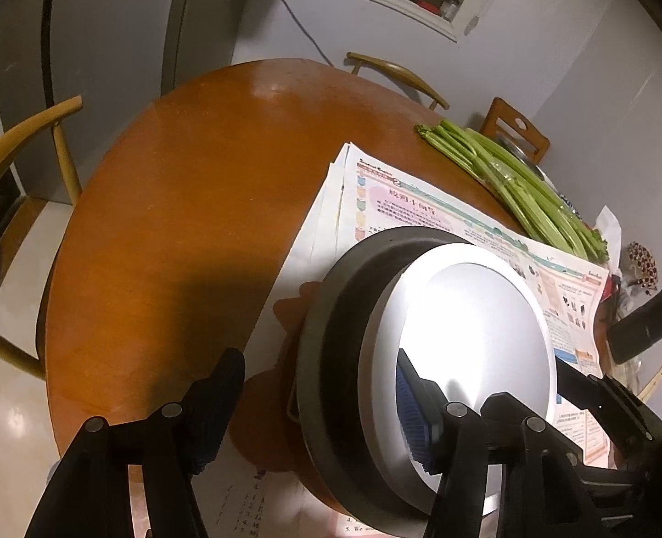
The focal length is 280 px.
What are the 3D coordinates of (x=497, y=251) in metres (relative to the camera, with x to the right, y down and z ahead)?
(0.214, -0.024, 0.320)

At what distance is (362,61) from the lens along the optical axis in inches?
40.28

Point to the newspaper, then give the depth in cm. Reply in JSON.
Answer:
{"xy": [397, 196], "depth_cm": 29.3}

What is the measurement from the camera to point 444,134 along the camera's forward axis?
0.43 m

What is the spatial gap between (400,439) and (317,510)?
0.09 metres

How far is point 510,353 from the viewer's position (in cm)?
12.1

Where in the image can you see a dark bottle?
(649,320)

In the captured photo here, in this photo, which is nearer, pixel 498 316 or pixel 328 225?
pixel 498 316

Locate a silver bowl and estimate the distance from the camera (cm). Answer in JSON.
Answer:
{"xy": [470, 333], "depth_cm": 13.2}

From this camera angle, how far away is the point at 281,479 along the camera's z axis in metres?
0.12

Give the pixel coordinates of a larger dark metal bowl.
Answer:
[346, 316]

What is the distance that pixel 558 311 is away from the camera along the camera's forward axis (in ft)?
1.06

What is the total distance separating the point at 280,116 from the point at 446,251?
0.29 metres

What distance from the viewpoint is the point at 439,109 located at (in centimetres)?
118.8

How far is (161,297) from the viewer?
0.15 metres

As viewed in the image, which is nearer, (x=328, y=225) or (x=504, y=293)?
(x=504, y=293)

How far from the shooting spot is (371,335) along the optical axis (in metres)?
0.08

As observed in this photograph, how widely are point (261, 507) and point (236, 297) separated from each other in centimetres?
12.4

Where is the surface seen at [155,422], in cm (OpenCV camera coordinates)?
(-5.1, 4.4, 6.2)

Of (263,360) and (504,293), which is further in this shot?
(263,360)

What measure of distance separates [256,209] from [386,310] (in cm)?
15.8

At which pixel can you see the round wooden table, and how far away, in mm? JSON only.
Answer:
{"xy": [185, 196], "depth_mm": 192}
